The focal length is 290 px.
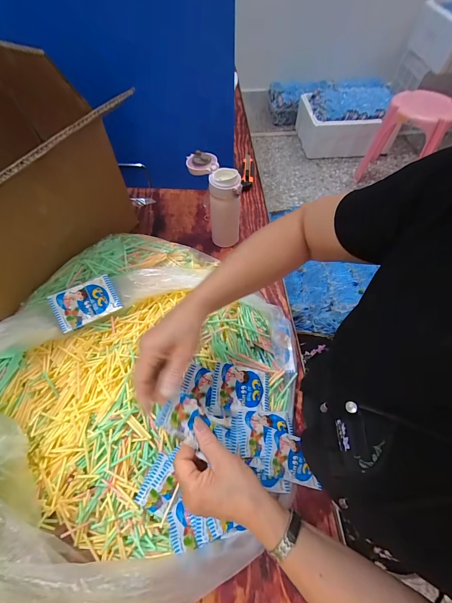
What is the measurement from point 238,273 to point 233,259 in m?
0.019

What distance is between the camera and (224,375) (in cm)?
45.3

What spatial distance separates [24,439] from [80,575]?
0.708 feet

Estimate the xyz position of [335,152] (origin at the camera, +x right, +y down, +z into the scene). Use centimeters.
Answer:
(75.0, -102.3, 195.6)

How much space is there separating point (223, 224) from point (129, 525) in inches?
22.42

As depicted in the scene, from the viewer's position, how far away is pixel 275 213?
3.246 feet

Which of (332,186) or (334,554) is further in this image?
(332,186)

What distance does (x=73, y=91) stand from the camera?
51.5 centimetres

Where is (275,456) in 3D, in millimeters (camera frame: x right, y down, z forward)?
(75, 235, 431)

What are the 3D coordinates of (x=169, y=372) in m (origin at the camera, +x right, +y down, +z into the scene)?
(-0.064, 0.080, 0.325)

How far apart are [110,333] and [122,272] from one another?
11.7 centimetres

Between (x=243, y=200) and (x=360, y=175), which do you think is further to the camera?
(x=360, y=175)

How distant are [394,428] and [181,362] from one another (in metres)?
0.218

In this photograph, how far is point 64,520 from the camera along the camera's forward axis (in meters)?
0.413

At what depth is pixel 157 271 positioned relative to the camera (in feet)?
1.725

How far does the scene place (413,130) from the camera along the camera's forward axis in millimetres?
2023

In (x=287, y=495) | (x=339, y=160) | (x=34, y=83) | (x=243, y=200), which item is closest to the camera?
(x=287, y=495)

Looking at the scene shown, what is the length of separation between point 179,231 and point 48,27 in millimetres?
412

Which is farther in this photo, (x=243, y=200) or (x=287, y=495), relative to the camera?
(x=243, y=200)

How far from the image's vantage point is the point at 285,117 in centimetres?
229.9

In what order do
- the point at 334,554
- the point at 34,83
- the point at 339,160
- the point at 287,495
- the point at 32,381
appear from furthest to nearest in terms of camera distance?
the point at 339,160 → the point at 34,83 → the point at 32,381 → the point at 287,495 → the point at 334,554

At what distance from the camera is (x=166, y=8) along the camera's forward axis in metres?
0.393

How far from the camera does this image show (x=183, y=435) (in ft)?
1.043
